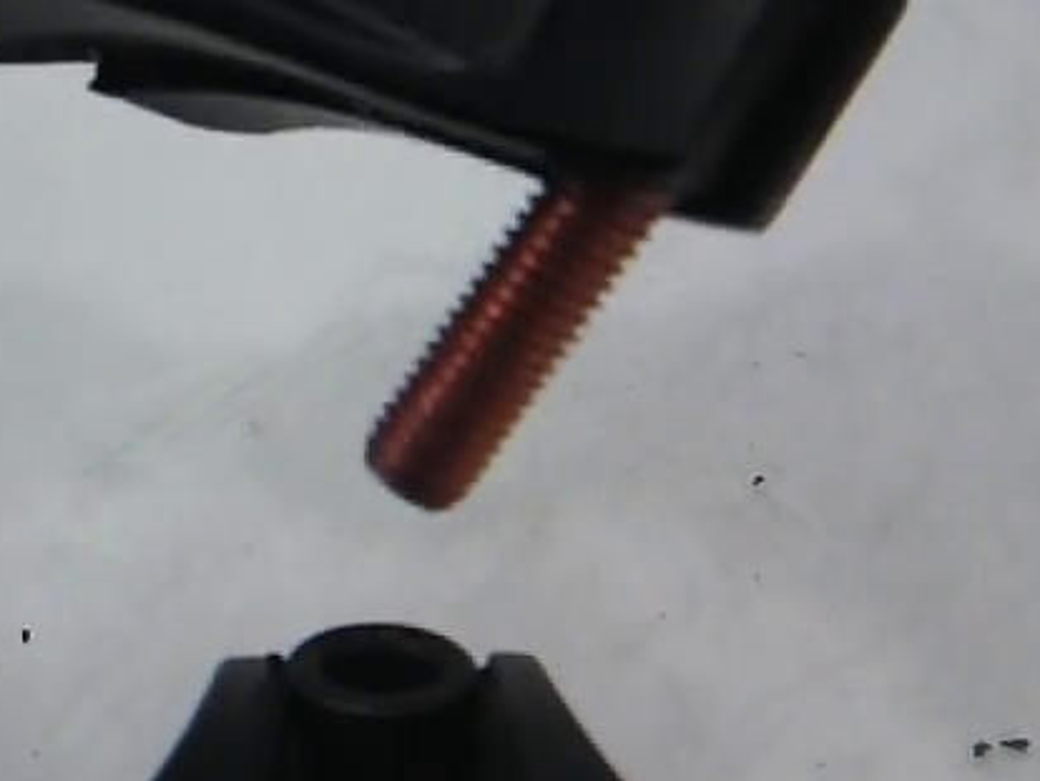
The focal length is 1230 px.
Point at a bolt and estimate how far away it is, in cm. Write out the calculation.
Location: (546, 280)
Opposite edges: (398, 494), (612, 184)
Apparent span = sqrt((612 - 398)^2 + (494 - 184)^2) = 377 px
Physical span ≈ 2.5 cm
Distance from the camera = focal length * physical span / apparent span = 1230 * 2.5 / 377 = 8.2 cm
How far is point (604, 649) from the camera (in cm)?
29.7
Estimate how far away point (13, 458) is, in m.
0.383
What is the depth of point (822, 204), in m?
0.355
